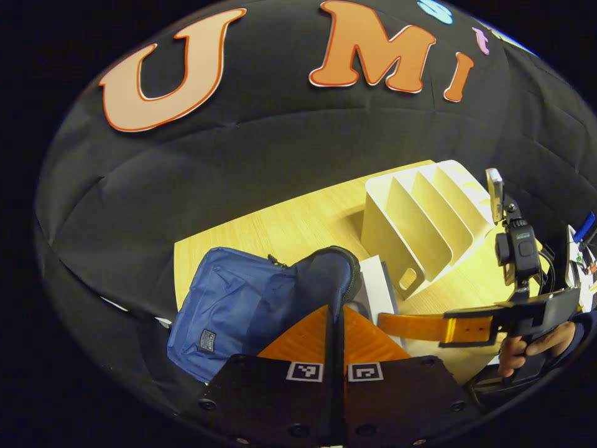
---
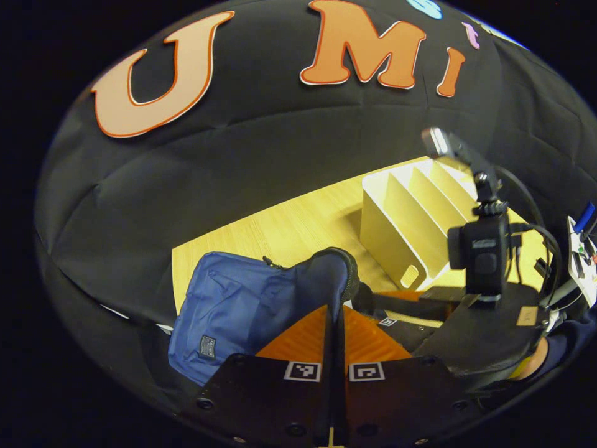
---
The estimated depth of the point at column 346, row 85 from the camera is 35.0 centimetres.
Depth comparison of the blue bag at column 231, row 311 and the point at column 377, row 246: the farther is the point at column 377, row 246.
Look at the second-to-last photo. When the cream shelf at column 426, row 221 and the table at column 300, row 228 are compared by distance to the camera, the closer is the cream shelf.
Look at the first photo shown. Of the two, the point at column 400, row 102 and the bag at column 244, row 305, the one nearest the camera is the bag at column 244, row 305.
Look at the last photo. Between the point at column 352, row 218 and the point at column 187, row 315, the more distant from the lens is the point at column 352, row 218.
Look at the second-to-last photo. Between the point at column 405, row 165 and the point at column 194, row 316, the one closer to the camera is the point at column 194, row 316.
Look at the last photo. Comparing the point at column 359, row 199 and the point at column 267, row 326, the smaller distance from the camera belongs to the point at column 267, row 326.
